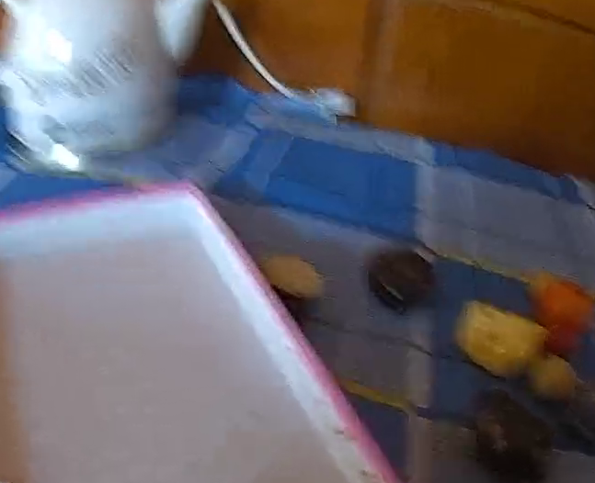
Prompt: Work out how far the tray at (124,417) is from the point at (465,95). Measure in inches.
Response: From the tray at (124,417) to the point at (465,95) it is 19.3 in.

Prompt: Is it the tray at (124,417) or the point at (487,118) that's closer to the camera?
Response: The tray at (124,417) and the point at (487,118) differ in depth, and the closer of them is the tray at (124,417).

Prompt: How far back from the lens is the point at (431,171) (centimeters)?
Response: The distance between the lens and the point at (431,171) is 51.9 cm.

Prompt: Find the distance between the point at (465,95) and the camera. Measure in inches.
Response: Relative to the camera, the point at (465,95) sits at a depth of 22.9 in.

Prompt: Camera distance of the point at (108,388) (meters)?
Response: Looking through the camera, the point at (108,388) is about 0.255 m away.

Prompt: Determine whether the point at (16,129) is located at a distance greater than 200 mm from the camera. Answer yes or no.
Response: Yes.

